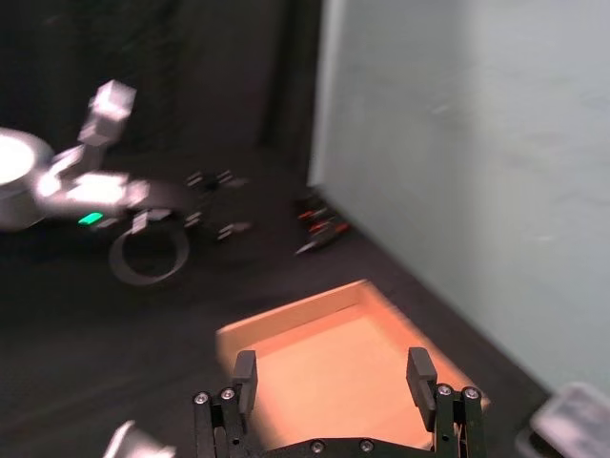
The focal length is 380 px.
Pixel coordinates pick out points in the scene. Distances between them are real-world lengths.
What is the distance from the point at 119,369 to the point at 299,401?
19.2 centimetres

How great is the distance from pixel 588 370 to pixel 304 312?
0.56 meters

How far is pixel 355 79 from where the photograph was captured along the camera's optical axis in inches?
41.09

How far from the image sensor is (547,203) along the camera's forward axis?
661 millimetres

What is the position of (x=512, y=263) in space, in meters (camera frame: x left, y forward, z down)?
(-0.413, 0.740, 0.067)

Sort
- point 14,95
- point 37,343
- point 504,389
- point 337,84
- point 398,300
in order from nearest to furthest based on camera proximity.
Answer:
point 37,343 < point 504,389 < point 398,300 < point 14,95 < point 337,84

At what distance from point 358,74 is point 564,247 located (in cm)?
66.7

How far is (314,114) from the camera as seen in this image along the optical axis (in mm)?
1146

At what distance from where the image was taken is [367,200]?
3.603ft

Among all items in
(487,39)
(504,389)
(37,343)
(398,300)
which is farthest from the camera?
(487,39)

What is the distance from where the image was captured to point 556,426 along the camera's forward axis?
353 millimetres

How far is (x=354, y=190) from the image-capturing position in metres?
1.15

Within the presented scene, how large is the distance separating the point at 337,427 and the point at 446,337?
0.21m

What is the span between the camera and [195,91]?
923 mm

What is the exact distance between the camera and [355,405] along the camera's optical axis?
1.294 ft

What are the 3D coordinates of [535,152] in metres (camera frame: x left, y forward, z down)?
(-0.412, 0.664, -0.138)

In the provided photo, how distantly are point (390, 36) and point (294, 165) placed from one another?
46.7cm

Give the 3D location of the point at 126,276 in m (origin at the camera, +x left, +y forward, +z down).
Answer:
(0.240, 0.505, 0.063)

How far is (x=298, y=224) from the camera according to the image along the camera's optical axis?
0.67 metres

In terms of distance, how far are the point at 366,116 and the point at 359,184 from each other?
0.642 feet

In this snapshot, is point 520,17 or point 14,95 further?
point 14,95

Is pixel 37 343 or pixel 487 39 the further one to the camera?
pixel 487 39

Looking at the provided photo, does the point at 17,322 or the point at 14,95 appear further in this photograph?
the point at 14,95
